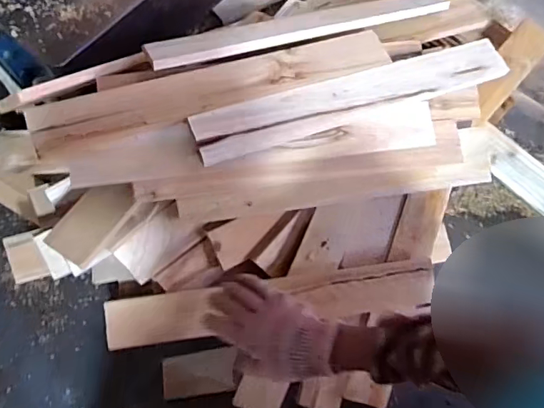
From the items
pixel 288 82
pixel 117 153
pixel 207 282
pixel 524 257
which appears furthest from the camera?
pixel 524 257

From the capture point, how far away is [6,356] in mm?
739

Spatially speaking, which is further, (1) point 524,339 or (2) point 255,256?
(1) point 524,339

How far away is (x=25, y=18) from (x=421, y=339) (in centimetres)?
66.9

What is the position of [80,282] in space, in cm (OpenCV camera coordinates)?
(-32.6, 13.4, 77.7)

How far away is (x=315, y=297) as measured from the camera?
687 millimetres

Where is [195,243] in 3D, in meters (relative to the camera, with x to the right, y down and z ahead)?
(-0.113, 0.058, 0.671)

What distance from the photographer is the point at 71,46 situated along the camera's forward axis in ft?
2.108

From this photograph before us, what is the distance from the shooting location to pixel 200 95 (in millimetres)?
607

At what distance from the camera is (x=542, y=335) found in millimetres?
784

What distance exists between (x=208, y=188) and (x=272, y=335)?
0.672 feet

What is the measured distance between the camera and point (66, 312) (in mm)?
764

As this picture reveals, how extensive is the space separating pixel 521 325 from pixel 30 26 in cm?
92.1

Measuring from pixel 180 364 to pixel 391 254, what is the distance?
14.83 inches

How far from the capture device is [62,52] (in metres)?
0.638

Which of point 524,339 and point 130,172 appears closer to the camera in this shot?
point 130,172

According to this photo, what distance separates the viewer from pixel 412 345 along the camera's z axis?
1.546ft

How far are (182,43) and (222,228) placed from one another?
27.3 cm

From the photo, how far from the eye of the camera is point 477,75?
27.56 inches

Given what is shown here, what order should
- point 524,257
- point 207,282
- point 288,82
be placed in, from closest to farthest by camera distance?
1. point 288,82
2. point 207,282
3. point 524,257

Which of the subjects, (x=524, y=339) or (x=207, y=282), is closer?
(x=207, y=282)

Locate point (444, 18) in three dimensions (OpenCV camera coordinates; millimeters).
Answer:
(298, -321, 789)

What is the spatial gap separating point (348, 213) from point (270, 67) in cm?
24.9
